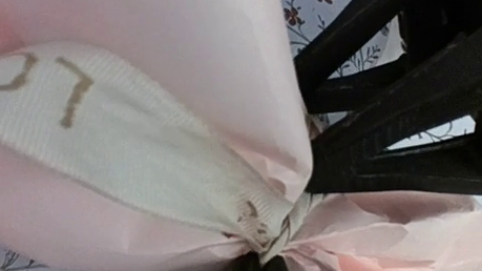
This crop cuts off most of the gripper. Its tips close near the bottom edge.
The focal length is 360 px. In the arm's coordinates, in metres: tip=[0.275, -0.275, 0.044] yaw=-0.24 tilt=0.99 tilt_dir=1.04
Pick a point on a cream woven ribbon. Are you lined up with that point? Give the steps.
Cream woven ribbon: at (67, 104)
Where the gripper would land if it went straight down: (218, 267)
Offset right in the image ≈ -0.053 m
Offset up in the image ≈ 0.025 m
Image right, in the arm's axes = (cos(yaw), sin(yaw)) = (cos(-0.24), sin(-0.24)) = (0.971, -0.238)
Image up, in the arm's axes = (-sin(yaw), cos(yaw)) = (0.238, 0.971)
Move = offset right × image right + offset up × image up = -0.053 × (0.971, -0.238) + 0.025 × (0.238, 0.971) = (-0.046, 0.037) m
New position = tip + move = (0.275, -0.275) + (-0.046, 0.037) = (0.229, -0.238) m
Distance to move = √((-0.046)² + 0.037²) = 0.059 m
Lined up (within 0.02 m)? 0.059 ≥ 0.02, so no
